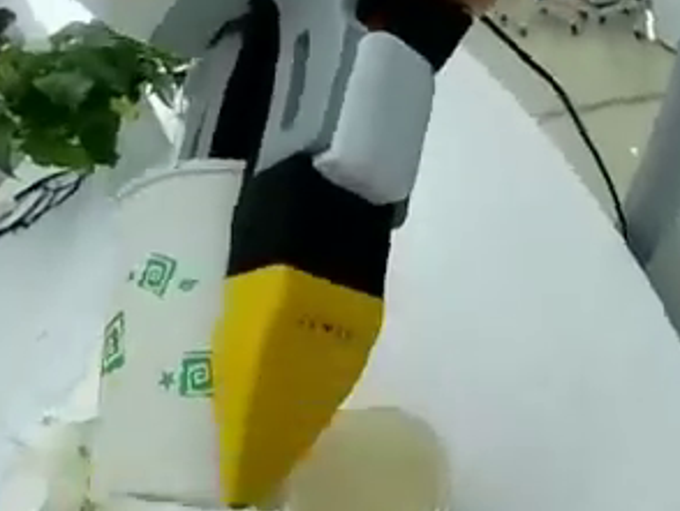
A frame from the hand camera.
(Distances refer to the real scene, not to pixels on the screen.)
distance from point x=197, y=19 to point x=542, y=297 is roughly 12 inches
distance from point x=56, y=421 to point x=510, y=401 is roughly 12 inches
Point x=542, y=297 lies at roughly 14 inches from the camera.
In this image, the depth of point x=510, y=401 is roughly 11 inches.
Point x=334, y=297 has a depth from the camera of 3 inches.
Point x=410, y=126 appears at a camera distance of 4 inches.
